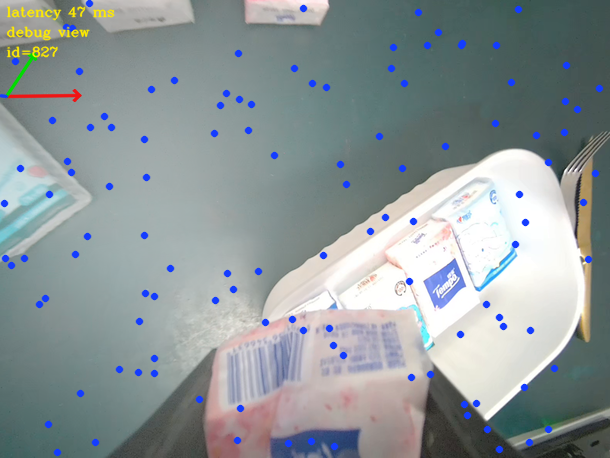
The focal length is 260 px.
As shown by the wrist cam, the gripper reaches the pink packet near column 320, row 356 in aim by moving up.
